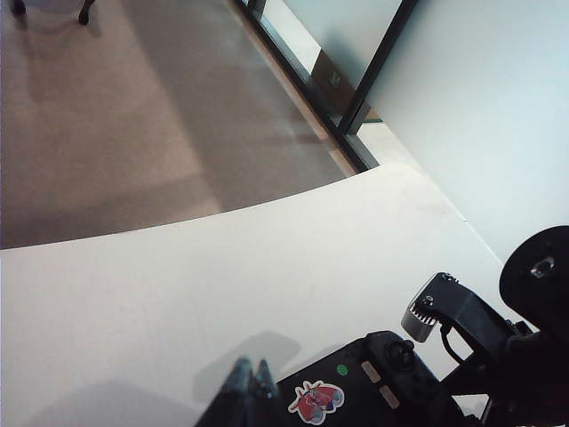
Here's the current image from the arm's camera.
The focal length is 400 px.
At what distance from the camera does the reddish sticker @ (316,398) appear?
Around 34.3 centimeters.
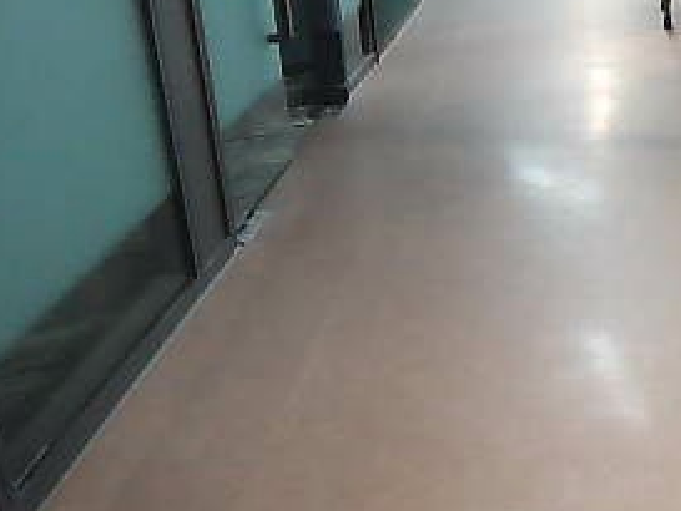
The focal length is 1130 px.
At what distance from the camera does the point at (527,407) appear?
Around 187.4 centimeters.
